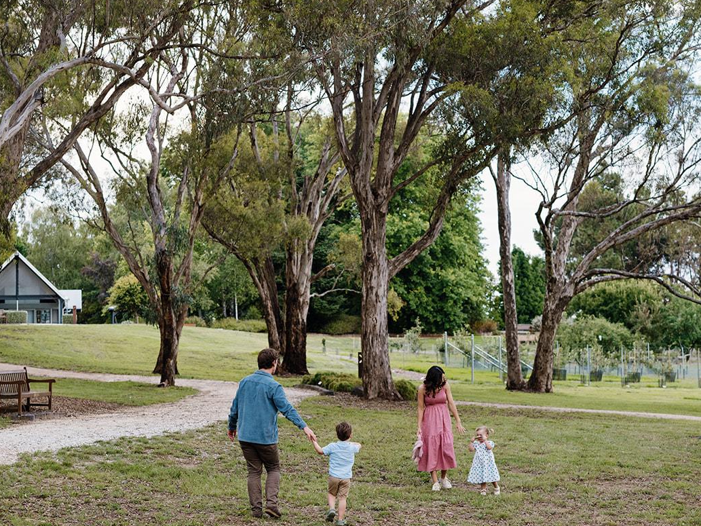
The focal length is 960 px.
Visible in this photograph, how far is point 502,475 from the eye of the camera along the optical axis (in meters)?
12.2

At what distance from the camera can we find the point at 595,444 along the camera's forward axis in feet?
50.9

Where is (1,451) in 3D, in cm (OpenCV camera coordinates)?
(-452, 244, 1245)

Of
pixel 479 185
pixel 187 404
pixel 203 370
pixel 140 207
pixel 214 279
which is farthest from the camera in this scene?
pixel 214 279

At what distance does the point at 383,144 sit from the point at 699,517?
14.6 meters

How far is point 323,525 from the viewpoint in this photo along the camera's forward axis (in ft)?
29.2

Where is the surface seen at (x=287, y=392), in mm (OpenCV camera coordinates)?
(-1567, 3223, 23806)

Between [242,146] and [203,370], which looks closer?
[242,146]

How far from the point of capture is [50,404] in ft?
57.6

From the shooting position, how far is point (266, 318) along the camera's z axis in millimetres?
31665

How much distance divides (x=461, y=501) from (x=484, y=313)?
5975 cm

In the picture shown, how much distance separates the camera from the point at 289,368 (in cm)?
3109

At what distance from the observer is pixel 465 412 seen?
20.9 meters

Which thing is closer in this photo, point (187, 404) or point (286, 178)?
point (187, 404)

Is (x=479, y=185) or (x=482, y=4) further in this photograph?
(x=479, y=185)

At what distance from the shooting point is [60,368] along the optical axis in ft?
106

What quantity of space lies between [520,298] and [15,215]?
5760 centimetres

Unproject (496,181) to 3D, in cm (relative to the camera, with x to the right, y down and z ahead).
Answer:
(462, -257, 3030)

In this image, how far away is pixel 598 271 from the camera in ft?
98.2

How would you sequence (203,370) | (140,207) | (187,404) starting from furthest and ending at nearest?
(203,370), (140,207), (187,404)

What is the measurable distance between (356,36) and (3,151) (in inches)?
307

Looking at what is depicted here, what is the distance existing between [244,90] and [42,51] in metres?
4.17

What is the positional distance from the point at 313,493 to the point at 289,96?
1889 cm
